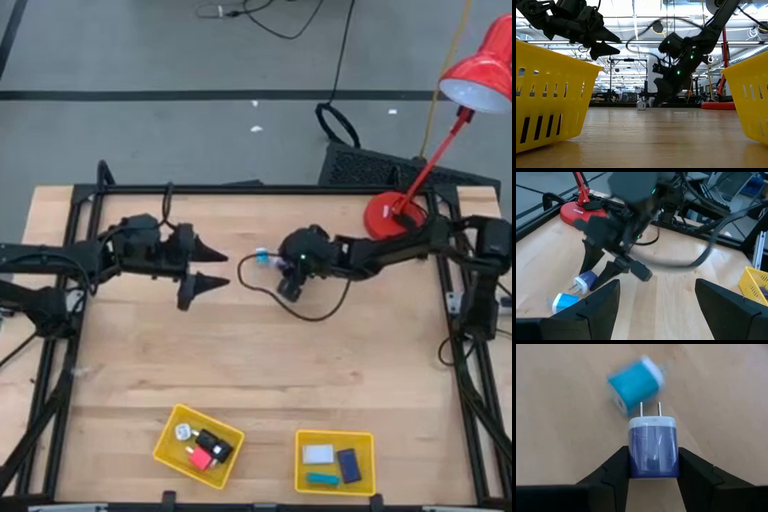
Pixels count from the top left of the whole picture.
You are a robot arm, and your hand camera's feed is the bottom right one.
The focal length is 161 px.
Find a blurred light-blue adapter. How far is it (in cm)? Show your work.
Position in the image: (635, 384)
Opposite edges: (626, 366), (645, 401)
Apparent size = sqrt((645 - 626)^2 + (401 - 366)^2) = 40 px
True size: about 2.7 cm
Depth = focal length * true size / apparent size = 161 * 2.7 / 40 = 10.9 cm
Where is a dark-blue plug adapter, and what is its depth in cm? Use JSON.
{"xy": [653, 451], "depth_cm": 8.1}
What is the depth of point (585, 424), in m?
0.121
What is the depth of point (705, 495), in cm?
6.6
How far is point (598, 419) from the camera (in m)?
0.123
